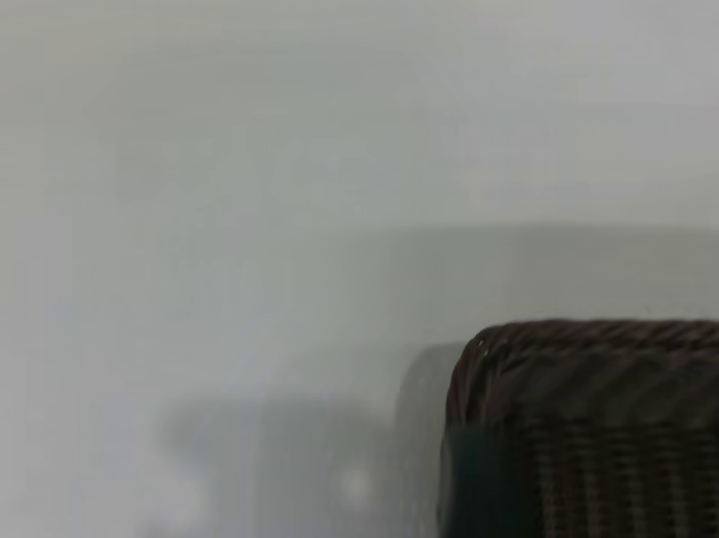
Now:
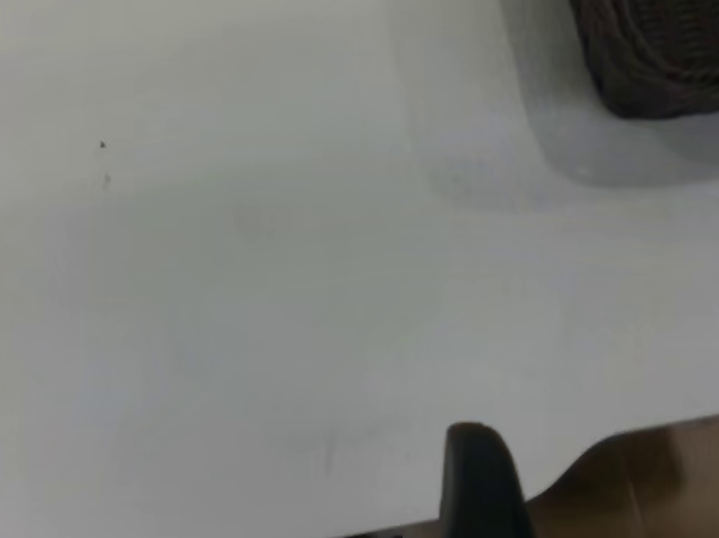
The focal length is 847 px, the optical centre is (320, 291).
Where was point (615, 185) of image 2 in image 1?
out of view
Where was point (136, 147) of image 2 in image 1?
out of view
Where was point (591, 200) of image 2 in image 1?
out of view
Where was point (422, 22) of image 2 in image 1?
[268, 505]
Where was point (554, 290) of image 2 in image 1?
out of view
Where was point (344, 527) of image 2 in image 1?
out of view
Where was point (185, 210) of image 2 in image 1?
out of view
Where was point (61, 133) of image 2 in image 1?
out of view
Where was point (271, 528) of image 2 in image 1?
out of view
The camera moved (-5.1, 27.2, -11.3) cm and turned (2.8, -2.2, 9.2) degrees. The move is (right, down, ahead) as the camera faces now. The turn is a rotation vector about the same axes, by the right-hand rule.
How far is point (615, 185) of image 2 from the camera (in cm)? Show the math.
In image 1: out of view, so can't triangulate
Depth: about 45.7 cm
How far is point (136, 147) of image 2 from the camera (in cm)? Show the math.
In image 1: out of view, so can't triangulate
Depth: about 46.3 cm
